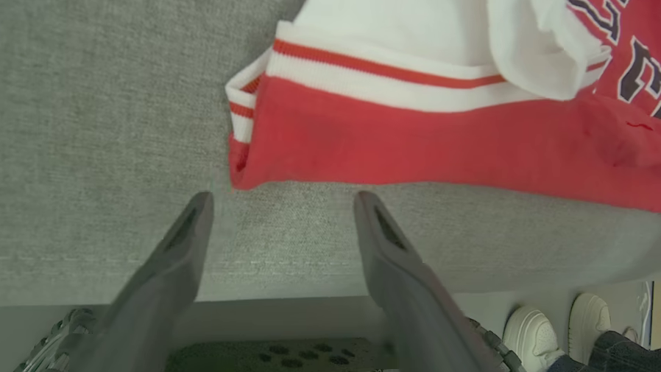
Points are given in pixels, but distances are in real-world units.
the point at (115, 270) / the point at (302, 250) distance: 6.9 centimetres
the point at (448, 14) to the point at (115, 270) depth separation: 2.2 centimetres
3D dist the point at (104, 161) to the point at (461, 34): 13.2 centimetres
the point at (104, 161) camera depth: 9.8 centimetres
